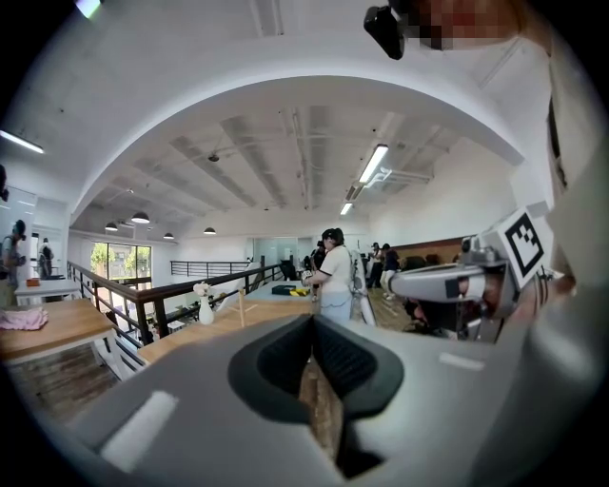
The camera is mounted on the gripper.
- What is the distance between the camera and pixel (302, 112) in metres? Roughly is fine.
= 1.8
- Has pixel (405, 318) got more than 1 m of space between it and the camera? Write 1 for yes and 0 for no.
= 1
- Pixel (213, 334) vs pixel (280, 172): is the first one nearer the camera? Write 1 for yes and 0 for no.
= 1
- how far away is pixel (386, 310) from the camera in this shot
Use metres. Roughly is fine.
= 2.7
